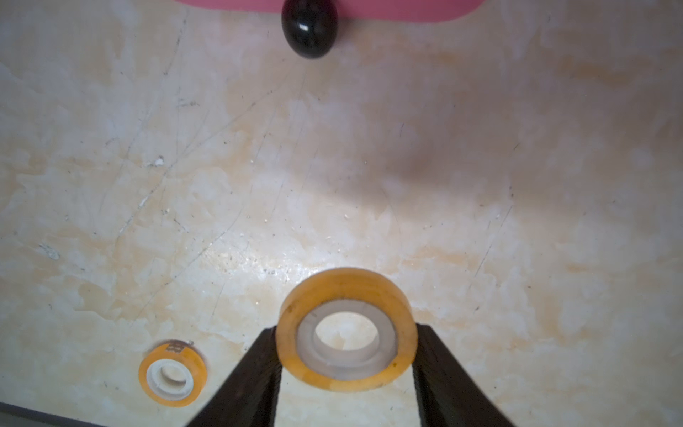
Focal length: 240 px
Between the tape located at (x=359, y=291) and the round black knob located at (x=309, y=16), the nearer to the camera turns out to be the tape.
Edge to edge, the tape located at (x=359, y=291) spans 5 cm.
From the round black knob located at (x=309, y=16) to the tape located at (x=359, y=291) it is 13 cm.
